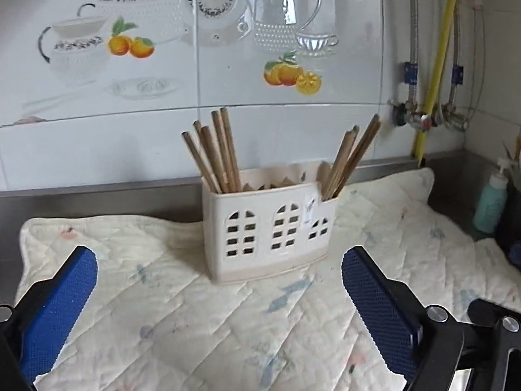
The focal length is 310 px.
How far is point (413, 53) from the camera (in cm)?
44.0
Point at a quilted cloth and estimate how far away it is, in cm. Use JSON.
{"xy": [182, 379], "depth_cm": 25.4}
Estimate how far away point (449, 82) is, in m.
0.486
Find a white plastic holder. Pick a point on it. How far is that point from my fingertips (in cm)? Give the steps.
Where the fingertips would meet: at (218, 242), depth ≈ 13.1 cm
White plastic holder: at (259, 234), depth ≈ 38.5 cm
Forward = object depth - fingertip depth = 38.5 - 13.1 = 25.4 cm
Right of the fingertips ≈ 5.2 cm
Down from the fingertips ≈ 5.8 cm
Distance = √(forward² + right² + down²) = √(25.4² + 5.2² + 5.8²) = 26.6 cm
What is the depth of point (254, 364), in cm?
27.3
